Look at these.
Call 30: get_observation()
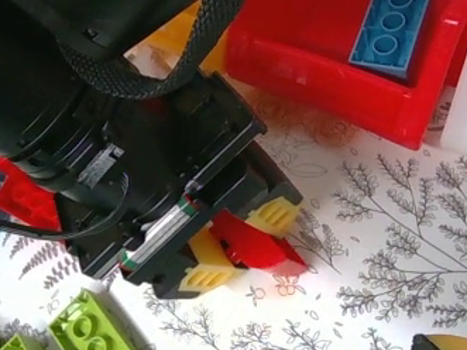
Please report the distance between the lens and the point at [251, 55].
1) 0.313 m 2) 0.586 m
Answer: 1
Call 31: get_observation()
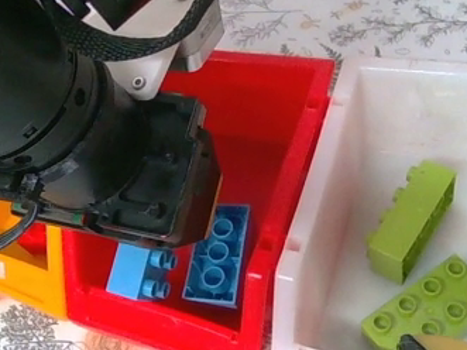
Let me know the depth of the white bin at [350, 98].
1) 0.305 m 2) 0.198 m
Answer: 1
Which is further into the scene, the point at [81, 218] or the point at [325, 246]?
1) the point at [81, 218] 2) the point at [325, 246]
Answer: 2
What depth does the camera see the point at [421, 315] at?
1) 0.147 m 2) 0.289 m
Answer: 2
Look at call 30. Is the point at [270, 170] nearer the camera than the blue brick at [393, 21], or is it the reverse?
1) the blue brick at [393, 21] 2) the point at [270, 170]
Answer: 2
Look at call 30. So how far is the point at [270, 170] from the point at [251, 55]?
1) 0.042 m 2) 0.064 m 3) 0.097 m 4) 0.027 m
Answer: 3
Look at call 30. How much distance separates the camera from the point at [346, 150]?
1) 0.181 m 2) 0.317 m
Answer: 2
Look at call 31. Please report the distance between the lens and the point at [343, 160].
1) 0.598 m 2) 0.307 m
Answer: 2
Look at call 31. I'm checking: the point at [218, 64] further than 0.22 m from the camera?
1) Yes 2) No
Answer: 1
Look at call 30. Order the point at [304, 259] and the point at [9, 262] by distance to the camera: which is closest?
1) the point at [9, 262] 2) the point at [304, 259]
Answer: 2
